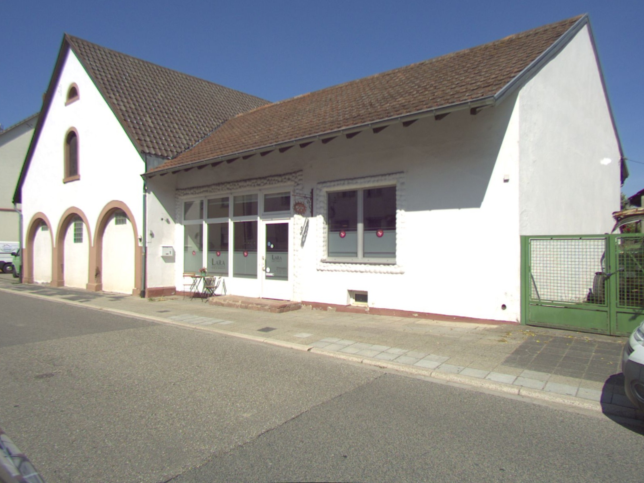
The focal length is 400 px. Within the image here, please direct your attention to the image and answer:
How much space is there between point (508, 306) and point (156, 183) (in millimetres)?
10947

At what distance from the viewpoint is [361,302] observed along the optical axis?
9.49m

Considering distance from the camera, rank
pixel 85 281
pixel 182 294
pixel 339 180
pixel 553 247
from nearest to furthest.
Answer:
pixel 553 247 → pixel 339 180 → pixel 182 294 → pixel 85 281

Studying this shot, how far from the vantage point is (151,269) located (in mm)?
12923

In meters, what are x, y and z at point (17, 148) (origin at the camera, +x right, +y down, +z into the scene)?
(-23.23, -6.88, 30.35)

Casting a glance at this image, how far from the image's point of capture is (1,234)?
2962cm

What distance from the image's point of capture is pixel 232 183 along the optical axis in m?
11.8

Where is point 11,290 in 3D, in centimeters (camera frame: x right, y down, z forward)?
(-1292, 197, 1654)

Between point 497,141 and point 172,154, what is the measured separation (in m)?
10.3

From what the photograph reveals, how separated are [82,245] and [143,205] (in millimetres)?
5150

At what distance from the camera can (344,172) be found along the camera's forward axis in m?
9.56

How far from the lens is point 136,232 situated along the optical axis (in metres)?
13.2

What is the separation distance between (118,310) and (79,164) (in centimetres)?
826

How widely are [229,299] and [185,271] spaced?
300 cm

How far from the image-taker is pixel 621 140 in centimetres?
1236

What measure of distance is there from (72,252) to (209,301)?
9.07m

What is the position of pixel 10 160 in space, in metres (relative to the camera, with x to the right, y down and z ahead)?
(-23.57, -5.98, 30.05)

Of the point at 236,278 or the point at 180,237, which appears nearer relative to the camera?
the point at 236,278

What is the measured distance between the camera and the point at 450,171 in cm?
809

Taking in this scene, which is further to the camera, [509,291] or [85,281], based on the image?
[85,281]

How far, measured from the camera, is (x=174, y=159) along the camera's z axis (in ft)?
43.6

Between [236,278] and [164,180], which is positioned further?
[164,180]

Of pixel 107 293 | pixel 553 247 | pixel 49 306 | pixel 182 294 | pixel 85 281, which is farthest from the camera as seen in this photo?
pixel 85 281
